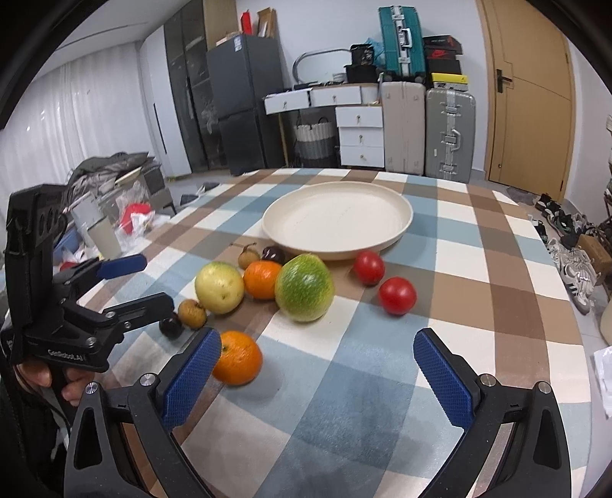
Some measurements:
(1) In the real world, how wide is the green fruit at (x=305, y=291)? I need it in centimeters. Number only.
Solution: 5
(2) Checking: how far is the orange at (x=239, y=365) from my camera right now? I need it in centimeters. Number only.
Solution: 15
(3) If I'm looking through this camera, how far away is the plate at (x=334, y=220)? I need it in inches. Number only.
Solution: 14
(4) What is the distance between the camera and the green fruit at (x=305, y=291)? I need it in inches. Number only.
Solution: 7
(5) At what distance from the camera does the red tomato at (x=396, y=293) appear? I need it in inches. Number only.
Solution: 8
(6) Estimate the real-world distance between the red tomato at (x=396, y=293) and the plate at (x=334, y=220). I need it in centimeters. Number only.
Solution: 18
